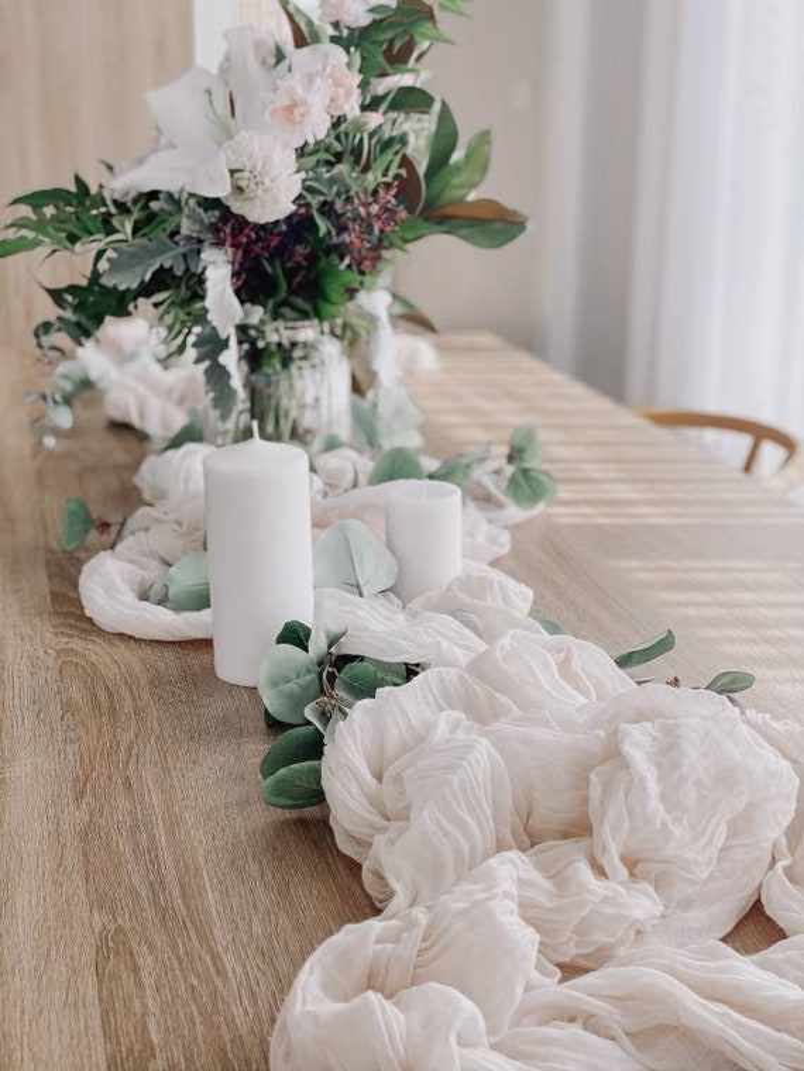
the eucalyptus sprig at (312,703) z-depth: 3.9 ft.
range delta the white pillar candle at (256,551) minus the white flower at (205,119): -0.7 ft.
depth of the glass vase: 5.4 ft.
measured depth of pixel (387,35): 5.0 ft.
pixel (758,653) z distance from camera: 4.4 ft.
